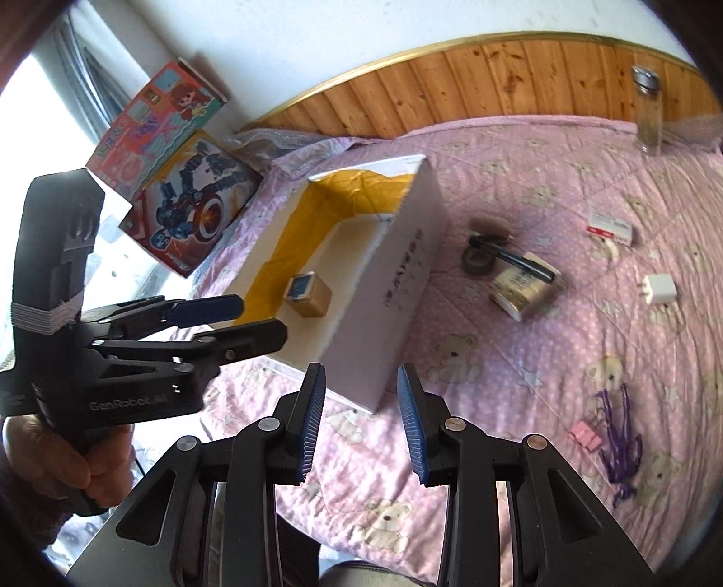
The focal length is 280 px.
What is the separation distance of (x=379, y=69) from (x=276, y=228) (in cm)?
50.3

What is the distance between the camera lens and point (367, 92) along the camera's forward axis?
59.1 centimetres

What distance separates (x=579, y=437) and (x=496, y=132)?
1.995ft

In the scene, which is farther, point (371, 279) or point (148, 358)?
point (371, 279)

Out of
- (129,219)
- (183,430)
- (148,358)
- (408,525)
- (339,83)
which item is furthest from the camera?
(129,219)

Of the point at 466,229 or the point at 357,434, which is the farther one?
the point at 466,229

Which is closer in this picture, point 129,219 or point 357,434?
point 357,434

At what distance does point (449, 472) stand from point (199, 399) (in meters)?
0.101

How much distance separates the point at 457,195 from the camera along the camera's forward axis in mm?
431

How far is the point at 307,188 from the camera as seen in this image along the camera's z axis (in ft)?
1.488

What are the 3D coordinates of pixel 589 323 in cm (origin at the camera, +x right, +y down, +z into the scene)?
(24.4, 2.6, 21.8)

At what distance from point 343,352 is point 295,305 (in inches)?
7.54

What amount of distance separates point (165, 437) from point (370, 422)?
0.477m

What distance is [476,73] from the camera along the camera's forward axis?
429 millimetres

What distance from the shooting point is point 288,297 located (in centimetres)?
39.6

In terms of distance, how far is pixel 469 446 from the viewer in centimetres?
6.7

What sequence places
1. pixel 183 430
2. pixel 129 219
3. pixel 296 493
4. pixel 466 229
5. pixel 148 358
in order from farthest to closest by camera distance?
pixel 129 219
pixel 183 430
pixel 466 229
pixel 296 493
pixel 148 358

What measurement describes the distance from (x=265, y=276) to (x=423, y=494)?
0.364 m

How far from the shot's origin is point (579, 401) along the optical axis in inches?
7.37

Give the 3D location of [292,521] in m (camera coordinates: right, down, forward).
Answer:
(-0.075, 0.257, 0.240)

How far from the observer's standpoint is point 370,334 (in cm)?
25.9

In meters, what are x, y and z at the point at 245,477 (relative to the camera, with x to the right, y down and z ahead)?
(-0.028, 0.044, 0.055)

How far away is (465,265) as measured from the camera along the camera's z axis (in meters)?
0.340
